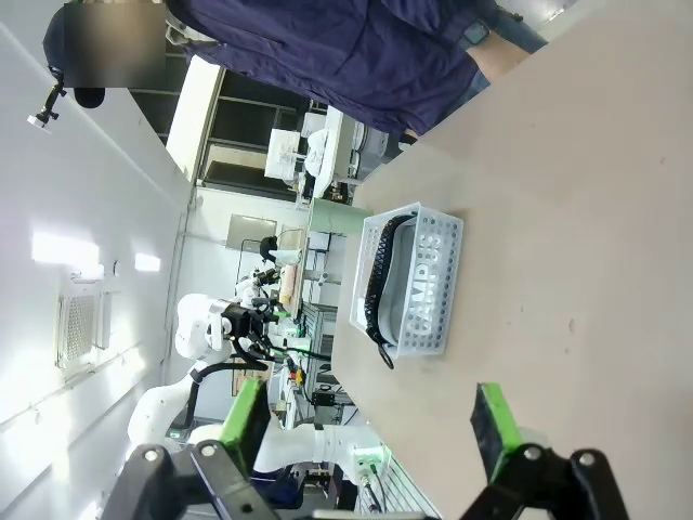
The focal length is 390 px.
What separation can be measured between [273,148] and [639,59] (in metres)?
3.795

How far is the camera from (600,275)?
0.282m

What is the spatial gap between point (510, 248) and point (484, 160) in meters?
0.144

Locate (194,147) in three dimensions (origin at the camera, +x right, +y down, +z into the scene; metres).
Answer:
(-1.815, -1.429, 4.307)

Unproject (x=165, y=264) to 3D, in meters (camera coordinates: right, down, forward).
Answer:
(-2.063, -0.032, 4.153)

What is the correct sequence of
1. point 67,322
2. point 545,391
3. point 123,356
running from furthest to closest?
point 123,356, point 67,322, point 545,391

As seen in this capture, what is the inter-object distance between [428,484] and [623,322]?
0.385 metres

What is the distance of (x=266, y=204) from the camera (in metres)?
4.752

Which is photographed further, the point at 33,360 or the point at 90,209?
the point at 90,209

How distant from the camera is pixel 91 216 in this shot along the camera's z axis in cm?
235.6

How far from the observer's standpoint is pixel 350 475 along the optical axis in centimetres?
100.8

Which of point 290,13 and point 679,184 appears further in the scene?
point 290,13

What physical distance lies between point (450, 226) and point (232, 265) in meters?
4.520

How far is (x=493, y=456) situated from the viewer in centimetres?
10.4

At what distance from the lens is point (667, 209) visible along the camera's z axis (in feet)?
0.709

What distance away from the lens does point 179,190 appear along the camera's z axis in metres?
4.238

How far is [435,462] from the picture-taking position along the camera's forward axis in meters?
0.499

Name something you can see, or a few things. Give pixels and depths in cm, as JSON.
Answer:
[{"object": "basket", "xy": [447, 218], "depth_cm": 54.2}]
